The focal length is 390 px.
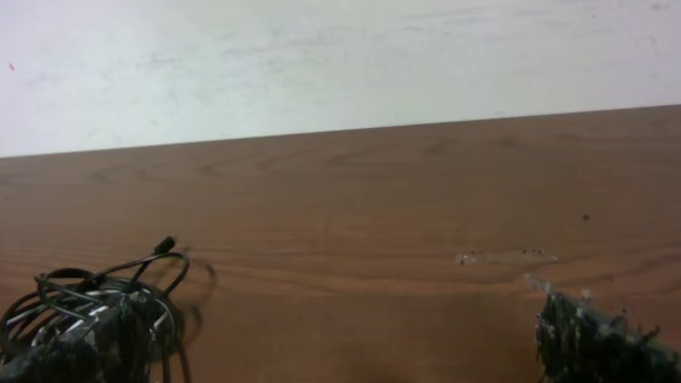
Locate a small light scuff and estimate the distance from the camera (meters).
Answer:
(502, 259), 0.331 meters

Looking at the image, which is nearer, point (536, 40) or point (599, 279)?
point (599, 279)

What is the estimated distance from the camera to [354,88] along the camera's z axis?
0.56 m

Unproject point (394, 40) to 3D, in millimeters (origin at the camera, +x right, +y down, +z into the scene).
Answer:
(72, -202, 522)

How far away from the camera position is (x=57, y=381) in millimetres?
69

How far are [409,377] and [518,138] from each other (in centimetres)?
36.3

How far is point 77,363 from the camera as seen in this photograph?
0.07m

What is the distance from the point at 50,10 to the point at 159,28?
0.581ft

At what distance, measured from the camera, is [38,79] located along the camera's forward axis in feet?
2.10

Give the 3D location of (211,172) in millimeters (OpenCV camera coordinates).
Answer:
(-184, -28, 556)

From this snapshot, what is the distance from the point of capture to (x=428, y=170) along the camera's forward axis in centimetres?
46.9

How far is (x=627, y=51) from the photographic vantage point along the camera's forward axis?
0.48m

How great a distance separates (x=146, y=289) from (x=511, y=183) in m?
0.37

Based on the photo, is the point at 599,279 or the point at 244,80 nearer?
the point at 599,279

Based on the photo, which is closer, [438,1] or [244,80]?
[438,1]

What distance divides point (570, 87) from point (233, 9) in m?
0.47

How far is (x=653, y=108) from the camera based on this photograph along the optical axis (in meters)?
0.52

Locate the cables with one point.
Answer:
(86, 295)

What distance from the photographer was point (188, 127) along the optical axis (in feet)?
2.10
